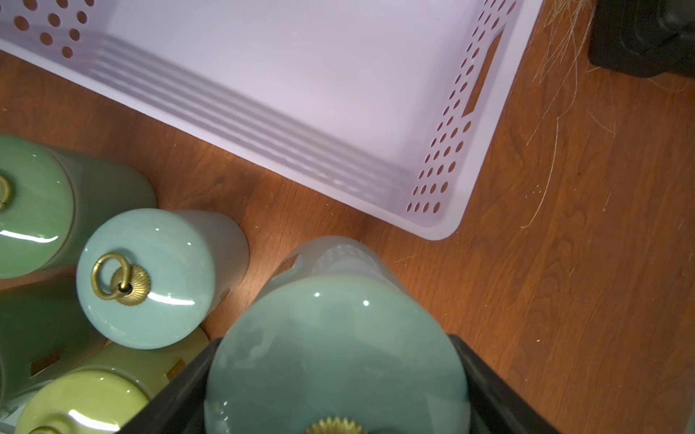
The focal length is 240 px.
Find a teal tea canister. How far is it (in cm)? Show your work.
Pixel: (334, 357)
Edges: (226, 335), (446, 335)
Apparent size = 446 − 226 = 220 px
Physical size ≈ 6.1 cm
Distance from the camera = focal length × physical size ÷ apparent size = 240 × 6.1 ÷ 220 = 6.7 cm
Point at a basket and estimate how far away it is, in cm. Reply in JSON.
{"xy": [341, 92], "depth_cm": 23.4}
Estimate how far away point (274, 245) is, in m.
0.233
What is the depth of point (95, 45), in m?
0.215
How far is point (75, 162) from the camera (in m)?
0.159
